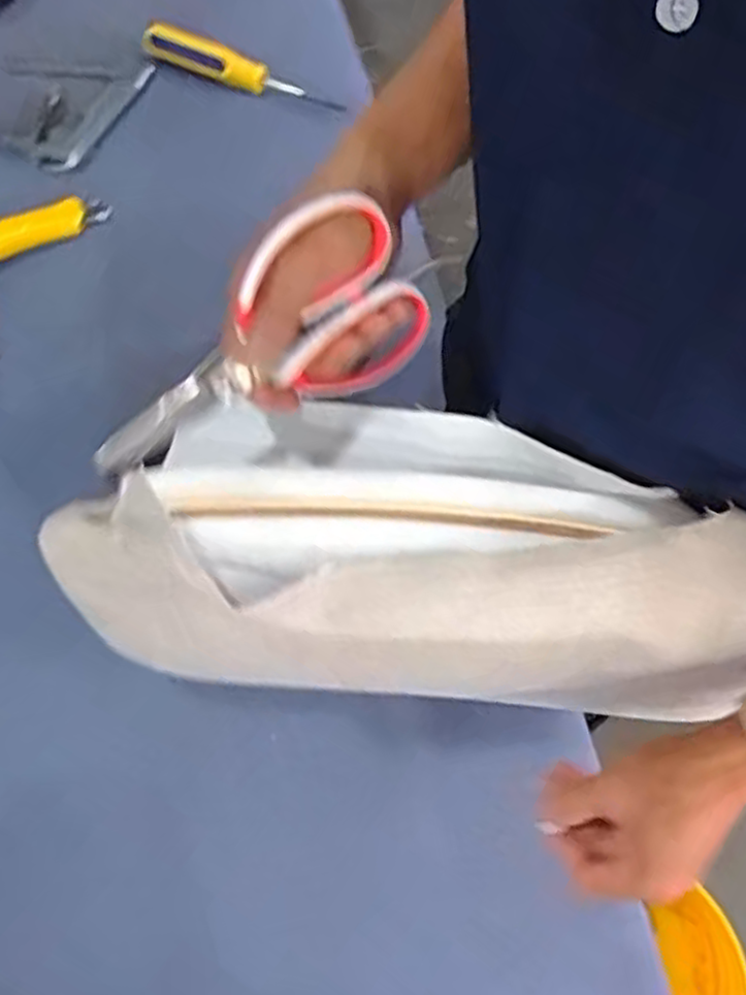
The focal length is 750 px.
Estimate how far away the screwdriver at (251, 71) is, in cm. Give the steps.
Opposite edges: (142, 35), (346, 108)
Real span parallel to the image plane: about 20.1 cm
Span in pixels = sqrt((346 - 142)^2 + (108 - 35)^2) = 217 px
Distance = focal length * real span / span in pixels = 750 * 20.1 / 217 = 69.5 cm
